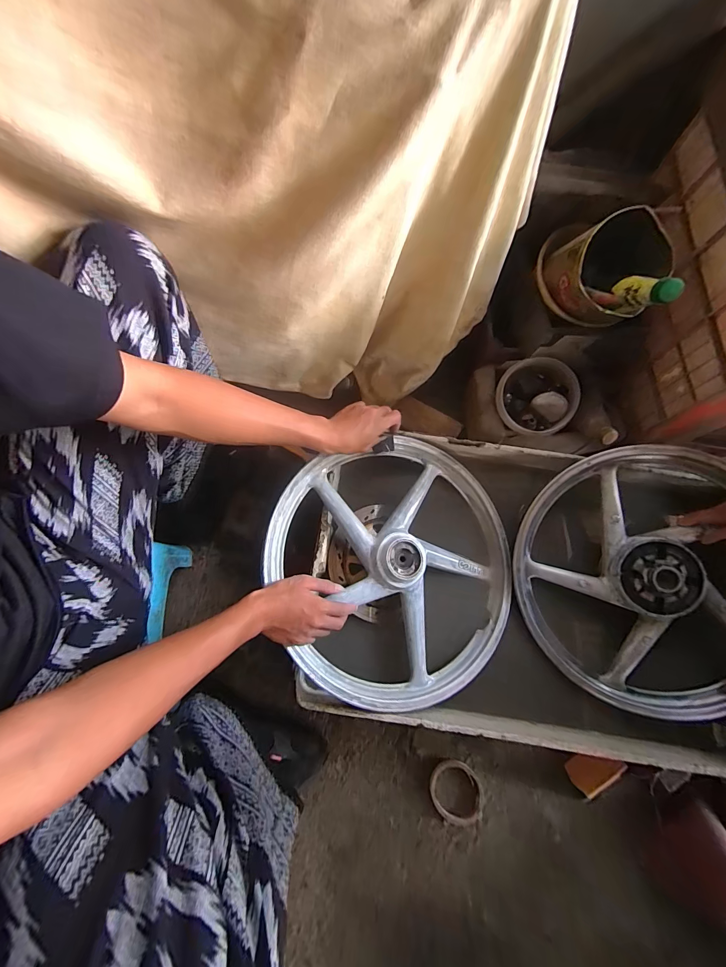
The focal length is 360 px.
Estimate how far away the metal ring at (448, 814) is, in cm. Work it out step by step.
Edge pixels: (456, 759), (456, 827)
Real size ≈ 11.2 cm
Apparent size = 827 - 759 = 68 px
Distance = focal length · real size / apparent size = 360 · 11.2 / 68 = 59.3 cm
